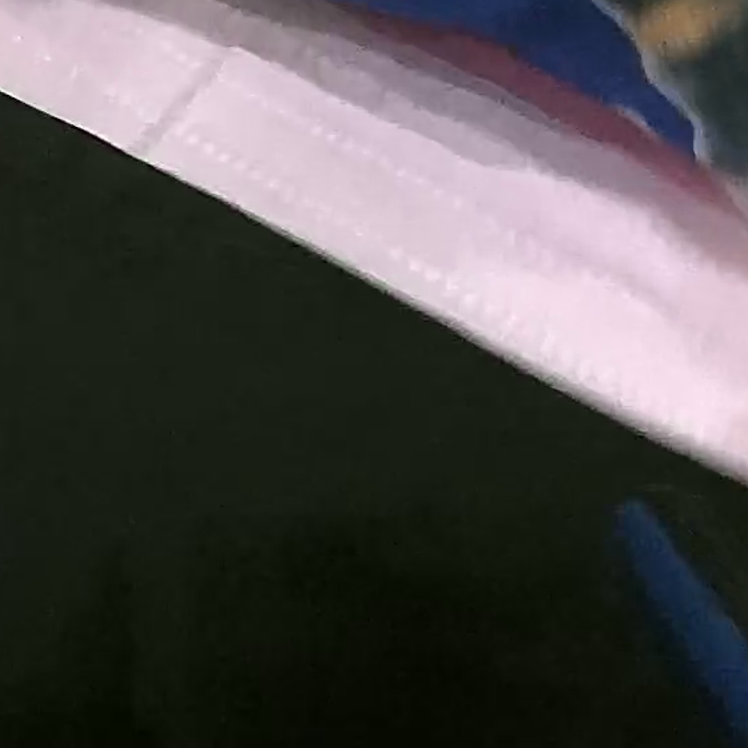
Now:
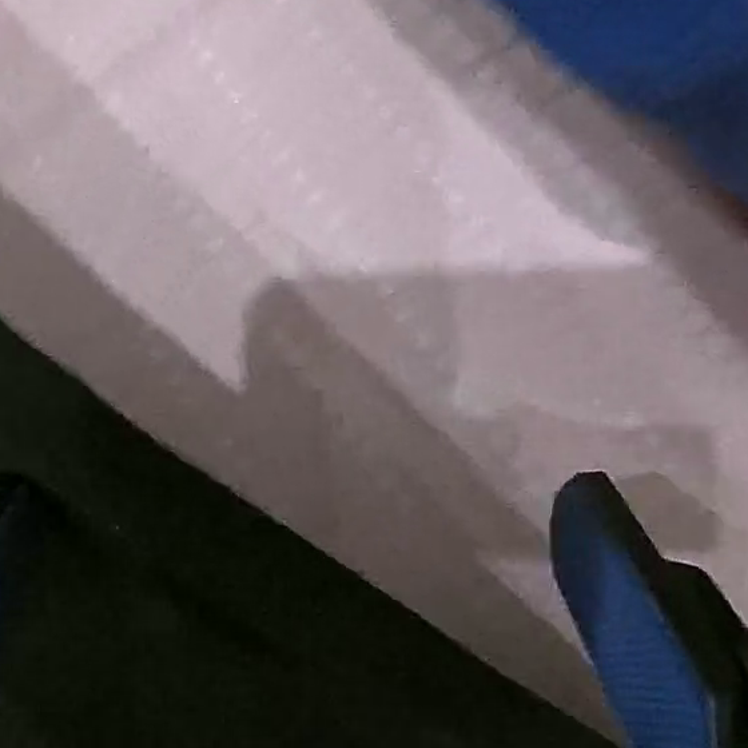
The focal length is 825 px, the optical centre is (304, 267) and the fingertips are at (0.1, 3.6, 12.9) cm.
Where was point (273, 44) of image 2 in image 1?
[239, 116]
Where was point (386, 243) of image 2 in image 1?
[368, 215]
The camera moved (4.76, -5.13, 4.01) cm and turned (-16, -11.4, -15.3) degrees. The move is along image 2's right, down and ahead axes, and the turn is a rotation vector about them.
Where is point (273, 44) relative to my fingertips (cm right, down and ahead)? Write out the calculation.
Match in image 1: (239, 116)
Lens distortion: small
Without the rotation = (239, 116) rotated by (16, 11.4, 15.3) degrees = (485, -133)
Disparity in x = 485 - 273 = 212 px
Pixels from centre = 485 - 304 = 181 px
Depth = (focal length * move right - pixels from centre * move ahead) / disparity = (825 * 4.76 - 181 * 4.01) / 212 = (3927 - 725.81) / 212 = 3201.19 / 212 = 15.1 cm
Right of the camera = (x - centre x) * depth / focal length = (273 - 304) * 15.1 / 825 = -0.6 cm
Down from the camera = (y - centre y) * depth / focal length = (44 - 267) * 15.1 / 825 = -4.1 cm
From the fingertips = (right, down, depth) - fingertips = (-0.6, -4.1, 15.1) - (0.1, 3.6, 12.9) = (-0.7, -7.7, 2.2) cm
Between the fingers? no
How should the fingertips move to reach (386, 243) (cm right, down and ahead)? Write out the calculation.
Match in image 1: (368, 215)
Lens distortion: small
Without the rotation = (368, 215) rotated by (16, 11.4, 15.3) degrees = (591, 13)
Disparity in y = 13 - 243 = -230 px
Pixels from centre = 13 - 267 = -254 px
Depth = (focal length * move down - pixels from centre * move ahead) / disparity = (825 * (-5.13) - (-254) * 4.01) / (-230) = (-4232.25 - (-1018.54)) / (-230) = -3213.71 / (-230) = 14.0 cm
Right of the camera = (x - centre x) * depth / focal length = (386 - 304) * 14.0 / 825 = 1.4 cm
Down from the camera = (y - centre y) * depth / focal length = (243 - 267) * 14.0 / 825 = -0.4 cm
From the fingertips = (right, down, depth) - fingertips = (1.4, -0.4, 14.0) - (0.1, 3.6, 12.9) = (1.3, -4.0, 1.1) cm
Between the fingers? no
